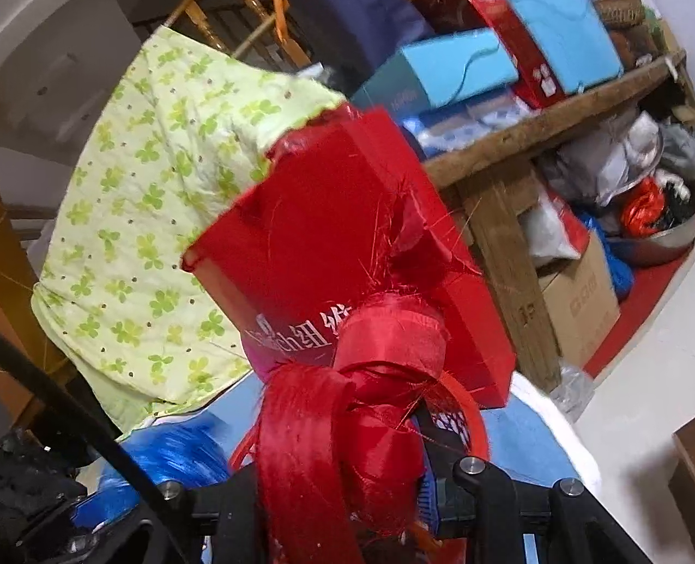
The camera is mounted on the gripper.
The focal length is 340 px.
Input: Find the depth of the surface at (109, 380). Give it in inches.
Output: 41.9 inches
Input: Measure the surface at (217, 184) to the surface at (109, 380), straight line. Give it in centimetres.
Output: 92.1 centimetres
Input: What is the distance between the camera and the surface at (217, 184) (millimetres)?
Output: 837 millimetres
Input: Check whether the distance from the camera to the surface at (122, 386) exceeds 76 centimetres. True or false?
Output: true
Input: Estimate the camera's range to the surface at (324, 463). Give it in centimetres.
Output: 6.3 centimetres
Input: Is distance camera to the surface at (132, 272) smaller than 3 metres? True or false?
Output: true
